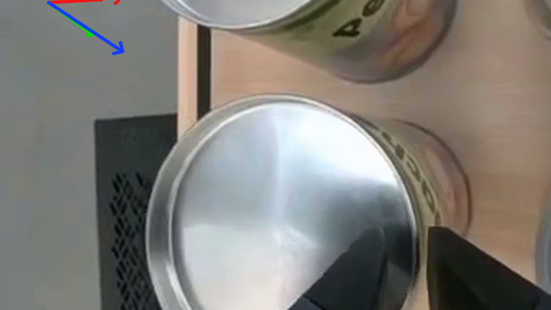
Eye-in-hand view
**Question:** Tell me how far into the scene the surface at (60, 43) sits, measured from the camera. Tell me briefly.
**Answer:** Roughly 146.1 cm from the viewpoint.

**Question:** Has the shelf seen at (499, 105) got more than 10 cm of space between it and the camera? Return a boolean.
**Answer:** true

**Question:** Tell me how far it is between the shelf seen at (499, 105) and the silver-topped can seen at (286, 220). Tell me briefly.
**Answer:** Around 10.8 cm.

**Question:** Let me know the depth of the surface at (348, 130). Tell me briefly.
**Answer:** Maybe 11.5 cm.

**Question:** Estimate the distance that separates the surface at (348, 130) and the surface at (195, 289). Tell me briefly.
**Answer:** Around 5.1 cm.

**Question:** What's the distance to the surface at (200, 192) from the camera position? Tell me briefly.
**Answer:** I'd say 12.8 cm.

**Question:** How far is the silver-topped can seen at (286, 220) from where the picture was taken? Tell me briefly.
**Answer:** It's roughly 11.9 cm from the lens.

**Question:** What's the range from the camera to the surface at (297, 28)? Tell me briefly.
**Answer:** The camera is 12.7 cm from the surface at (297, 28).

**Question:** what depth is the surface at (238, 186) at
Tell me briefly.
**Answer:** 12.4 cm, roughly.

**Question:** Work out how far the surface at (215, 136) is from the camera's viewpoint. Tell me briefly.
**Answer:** The depth is 12.7 cm.

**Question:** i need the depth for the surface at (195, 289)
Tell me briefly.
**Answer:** The depth is 12.6 cm.

